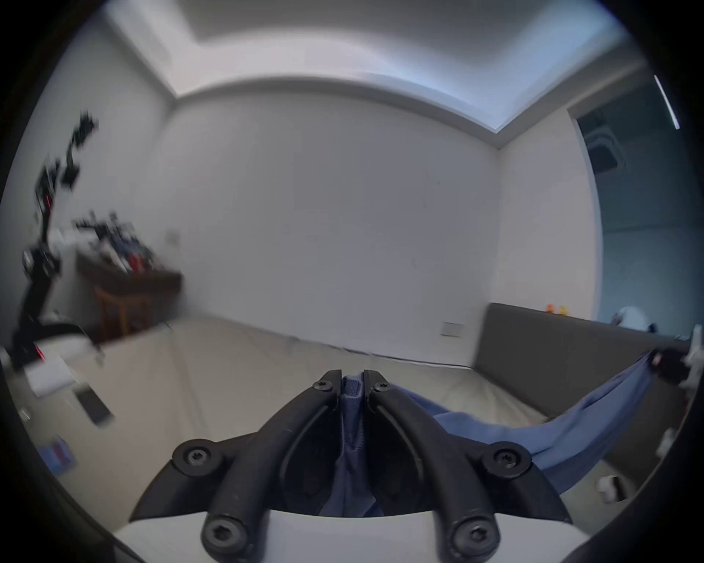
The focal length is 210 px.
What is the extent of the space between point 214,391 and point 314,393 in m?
0.741

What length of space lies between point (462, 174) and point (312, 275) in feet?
4.353

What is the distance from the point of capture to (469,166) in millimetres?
1291

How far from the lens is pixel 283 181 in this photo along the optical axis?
1.257 meters

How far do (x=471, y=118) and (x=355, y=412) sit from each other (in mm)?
1977

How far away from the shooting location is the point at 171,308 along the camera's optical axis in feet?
4.099

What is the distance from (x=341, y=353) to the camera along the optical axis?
4.110 ft

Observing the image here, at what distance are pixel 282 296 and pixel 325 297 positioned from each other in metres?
0.278

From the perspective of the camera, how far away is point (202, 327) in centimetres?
103.1

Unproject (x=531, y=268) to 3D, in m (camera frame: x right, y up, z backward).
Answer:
(1.098, 0.087, -0.972)

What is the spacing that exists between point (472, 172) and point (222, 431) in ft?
6.574

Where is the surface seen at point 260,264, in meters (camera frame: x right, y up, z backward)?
(-0.601, 0.116, -1.272)

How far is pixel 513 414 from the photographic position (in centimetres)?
66.5

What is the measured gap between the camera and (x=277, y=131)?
123.1cm

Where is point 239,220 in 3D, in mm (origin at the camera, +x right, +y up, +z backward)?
(-773, 422, -1252)

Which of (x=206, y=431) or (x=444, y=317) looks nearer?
(x=206, y=431)

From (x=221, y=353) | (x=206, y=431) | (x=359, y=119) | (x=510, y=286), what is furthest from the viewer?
(x=359, y=119)

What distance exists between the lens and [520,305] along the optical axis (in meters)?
1.029

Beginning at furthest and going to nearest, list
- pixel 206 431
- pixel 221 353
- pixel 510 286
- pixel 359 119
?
pixel 359 119 > pixel 510 286 > pixel 221 353 > pixel 206 431

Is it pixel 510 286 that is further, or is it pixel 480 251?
pixel 480 251

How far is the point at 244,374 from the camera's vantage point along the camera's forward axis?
2.408 feet

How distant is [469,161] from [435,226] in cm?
66.7

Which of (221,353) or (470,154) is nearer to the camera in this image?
(221,353)
